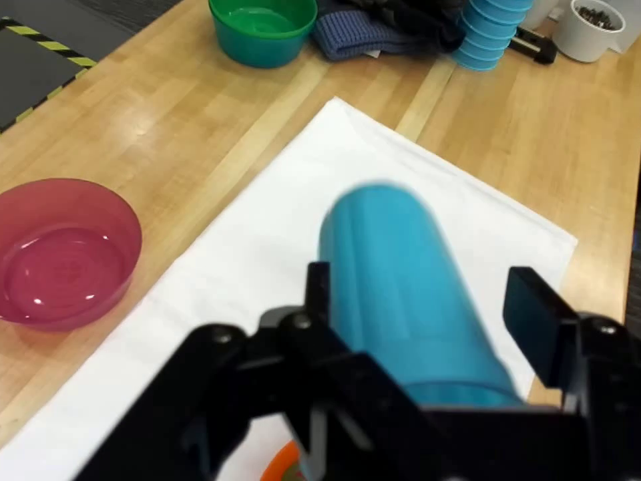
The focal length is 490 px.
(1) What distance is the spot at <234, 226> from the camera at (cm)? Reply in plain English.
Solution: Close to 45.7 cm.
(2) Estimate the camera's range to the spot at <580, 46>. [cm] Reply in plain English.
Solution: Roughly 70.5 cm from the viewpoint.
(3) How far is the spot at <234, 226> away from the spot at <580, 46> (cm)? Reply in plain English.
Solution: It comes to 58.8 cm.
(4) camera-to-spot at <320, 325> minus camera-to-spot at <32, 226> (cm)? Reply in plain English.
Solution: Approximately -29.5 cm.
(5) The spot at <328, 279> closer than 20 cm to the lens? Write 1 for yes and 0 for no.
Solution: 1
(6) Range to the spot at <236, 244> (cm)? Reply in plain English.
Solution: The spot at <236, 244> sits about 44.6 cm away.
